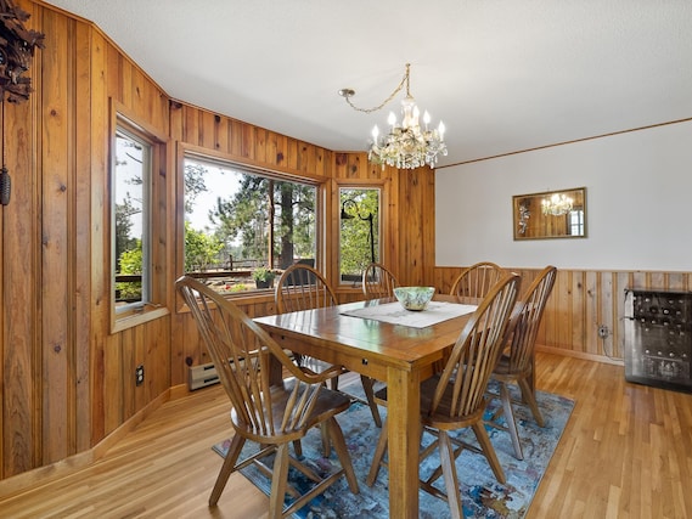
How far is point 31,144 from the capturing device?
167 cm

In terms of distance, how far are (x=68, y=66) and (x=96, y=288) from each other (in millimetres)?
1157

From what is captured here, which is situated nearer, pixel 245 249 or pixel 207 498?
pixel 207 498

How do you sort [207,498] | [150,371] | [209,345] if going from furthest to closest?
[150,371]
[207,498]
[209,345]

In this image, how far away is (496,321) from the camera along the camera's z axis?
4.26ft

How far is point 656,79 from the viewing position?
7.12 ft

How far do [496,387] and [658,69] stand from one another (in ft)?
8.29

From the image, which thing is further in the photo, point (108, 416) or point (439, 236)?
point (439, 236)

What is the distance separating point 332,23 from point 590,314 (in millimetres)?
3503

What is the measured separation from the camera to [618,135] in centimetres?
313

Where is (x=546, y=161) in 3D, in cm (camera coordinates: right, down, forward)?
(221, -108, 358)

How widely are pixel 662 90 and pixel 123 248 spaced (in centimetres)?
396

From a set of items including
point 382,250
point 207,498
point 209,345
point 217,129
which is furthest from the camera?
point 382,250

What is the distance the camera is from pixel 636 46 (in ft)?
5.97

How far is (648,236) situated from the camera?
9.89ft

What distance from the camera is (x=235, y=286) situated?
3.20 meters

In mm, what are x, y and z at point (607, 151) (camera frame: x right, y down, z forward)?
(2595, -1073, 3198)

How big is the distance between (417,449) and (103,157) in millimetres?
2179

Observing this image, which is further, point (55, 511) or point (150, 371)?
point (150, 371)

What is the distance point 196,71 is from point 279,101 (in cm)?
62

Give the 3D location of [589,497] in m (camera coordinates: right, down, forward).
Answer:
(1.08, 1.06, 1.44)

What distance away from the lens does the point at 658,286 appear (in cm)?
295

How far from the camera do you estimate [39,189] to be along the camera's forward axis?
1695mm
